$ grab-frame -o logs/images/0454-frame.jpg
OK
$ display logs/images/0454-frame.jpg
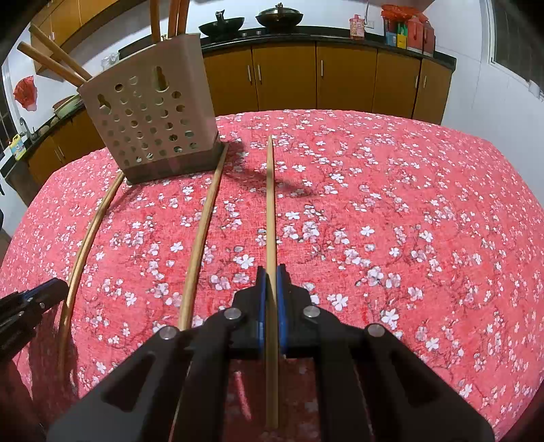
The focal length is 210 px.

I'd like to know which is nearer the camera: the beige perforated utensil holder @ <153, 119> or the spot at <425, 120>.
Of the beige perforated utensil holder @ <153, 119> and the spot at <425, 120>, the camera is closer to the beige perforated utensil holder @ <153, 119>.

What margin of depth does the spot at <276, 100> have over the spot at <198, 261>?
The distance from the camera to the spot at <276, 100> exceeds that to the spot at <198, 261> by 103.6 centimetres.

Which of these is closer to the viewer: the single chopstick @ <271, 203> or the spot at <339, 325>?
For the single chopstick @ <271, 203> versus the spot at <339, 325>, closer to the camera is the spot at <339, 325>.

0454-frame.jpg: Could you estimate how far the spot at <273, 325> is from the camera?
Relative to the camera, the spot at <273, 325> sits at a depth of 10.8 centimetres.

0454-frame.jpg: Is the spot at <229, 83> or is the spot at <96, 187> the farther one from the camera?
Looking at the spot at <229, 83> and the spot at <96, 187>, the one further back is the spot at <229, 83>.

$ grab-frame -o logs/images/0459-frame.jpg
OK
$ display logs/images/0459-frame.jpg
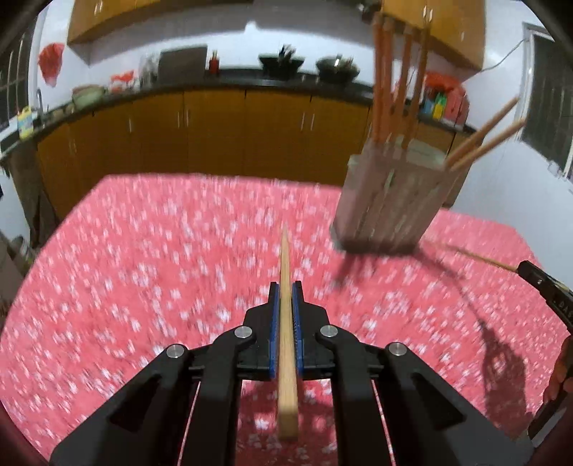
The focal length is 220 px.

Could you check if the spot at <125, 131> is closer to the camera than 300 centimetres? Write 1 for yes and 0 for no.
1

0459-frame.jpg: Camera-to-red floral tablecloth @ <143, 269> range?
Along the camera's viewing axis, the red floral tablecloth @ <143, 269> is 21.9 centimetres out.

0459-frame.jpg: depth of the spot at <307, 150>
Relative to the camera, the spot at <307, 150> sits at a depth of 135.2 centimetres.

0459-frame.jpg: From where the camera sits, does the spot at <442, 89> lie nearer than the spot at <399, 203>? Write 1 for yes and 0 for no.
0

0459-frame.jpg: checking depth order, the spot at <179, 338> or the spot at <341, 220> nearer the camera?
Between the spot at <179, 338> and the spot at <341, 220>, the one more in the foreground is the spot at <179, 338>.

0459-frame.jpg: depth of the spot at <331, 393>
The distance from the camera to the spot at <331, 393> is 14.9 centimetres.

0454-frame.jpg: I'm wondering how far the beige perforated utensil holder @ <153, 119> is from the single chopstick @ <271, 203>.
Measured in 3D, the distance from the single chopstick @ <271, 203> to the beige perforated utensil holder @ <153, 119> is 14.2 centimetres.

